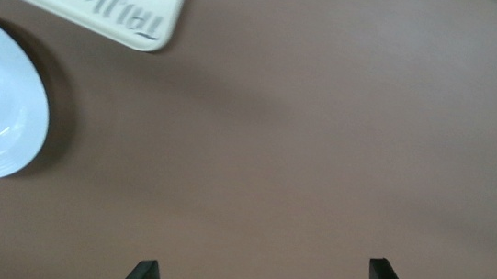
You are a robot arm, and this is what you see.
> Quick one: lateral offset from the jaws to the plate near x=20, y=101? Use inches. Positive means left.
12.7
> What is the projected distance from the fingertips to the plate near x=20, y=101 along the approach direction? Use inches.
11.4
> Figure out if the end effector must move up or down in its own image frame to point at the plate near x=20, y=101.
up
